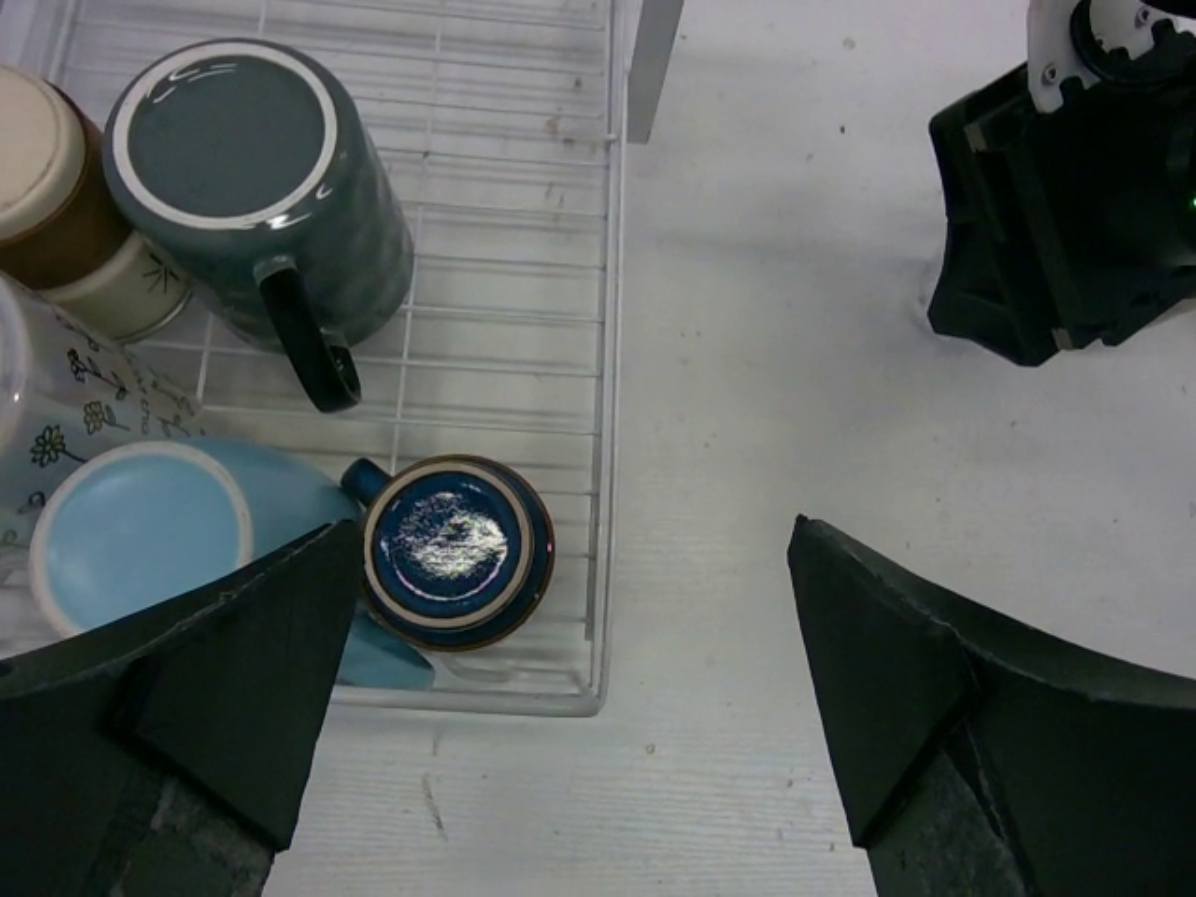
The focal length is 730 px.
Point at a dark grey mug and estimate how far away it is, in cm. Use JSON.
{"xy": [243, 163], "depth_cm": 23.5}
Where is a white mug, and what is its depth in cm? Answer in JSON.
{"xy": [77, 397], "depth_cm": 21.1}
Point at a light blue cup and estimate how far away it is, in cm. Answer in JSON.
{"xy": [152, 522], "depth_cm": 19.3}
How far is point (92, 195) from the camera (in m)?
0.25
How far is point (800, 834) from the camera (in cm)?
32.2
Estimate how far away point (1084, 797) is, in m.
0.06
